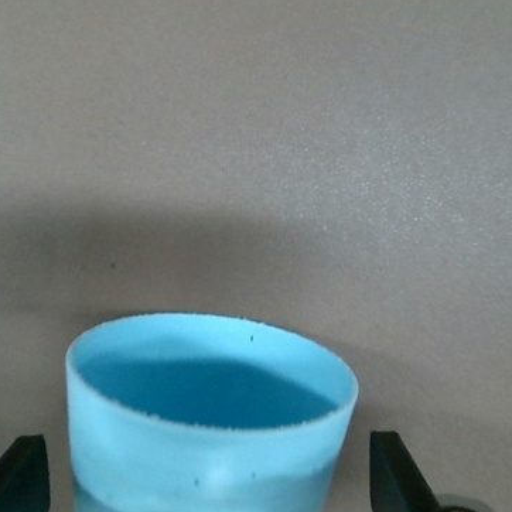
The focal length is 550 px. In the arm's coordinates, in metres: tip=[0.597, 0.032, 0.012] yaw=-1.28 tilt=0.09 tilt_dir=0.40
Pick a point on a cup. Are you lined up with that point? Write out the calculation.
Cup: at (207, 470)
Where the gripper would land: (209, 444)
Offset right in the picture ≈ 0.003 m
Offset up in the picture ≈ 0.013 m, after correcting for the viewing angle (in raw pixels, the point is below the landing spot)
Picture right, in the arm's axes = (cos(yaw), sin(yaw)) = (cos(-1.28), sin(-1.28)) = (0.287, -0.958)
Picture up, in the arm's axes = (-sin(yaw), cos(yaw)) = (0.958, 0.287)
Move = offset right * picture right + offset up * picture up = 0.003 * (0.287, -0.958) + 0.013 * (0.958, 0.287) = (0.013, 0.001) m
Goal = tip + move = (0.597, 0.032) + (0.013, 0.001) = (0.610, 0.033) m
Distance to move = sqrt(0.013^2 + 0.001^2) = 0.013 m
Lined up (within 0.02 m)? 0.013 < 0.02, so yes
